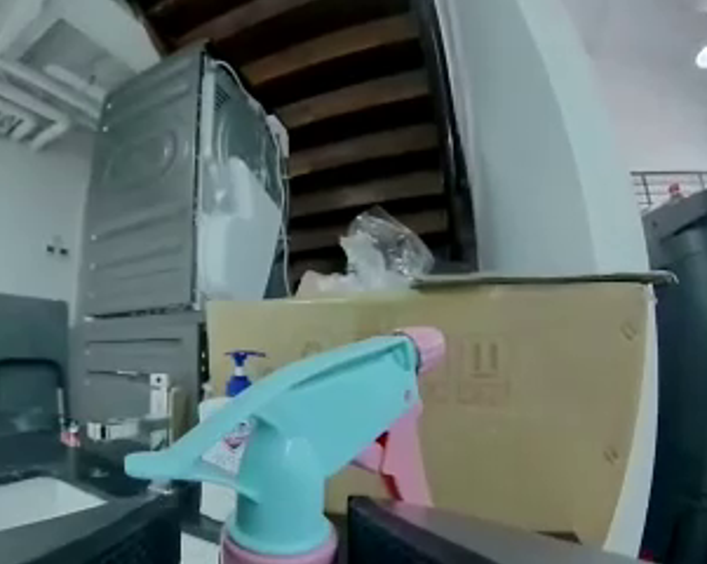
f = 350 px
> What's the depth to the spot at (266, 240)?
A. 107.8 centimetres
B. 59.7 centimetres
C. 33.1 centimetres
A
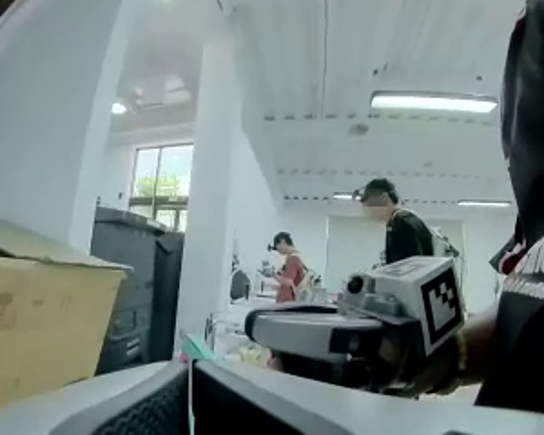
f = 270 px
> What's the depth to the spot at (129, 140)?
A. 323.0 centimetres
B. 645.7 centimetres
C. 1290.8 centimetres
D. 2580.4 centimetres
A
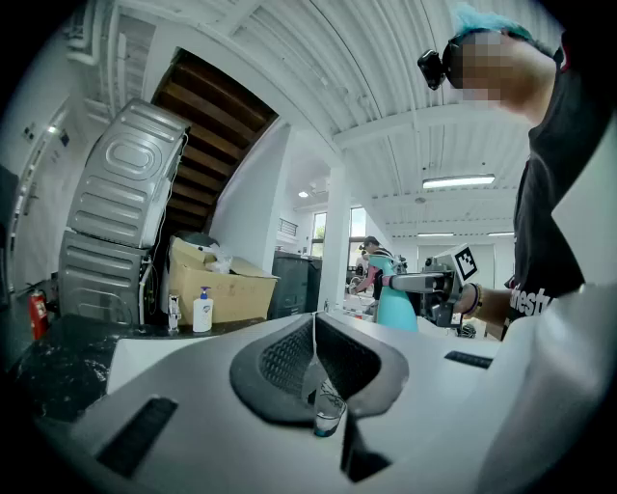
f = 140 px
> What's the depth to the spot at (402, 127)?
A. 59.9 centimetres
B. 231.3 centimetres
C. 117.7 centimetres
C
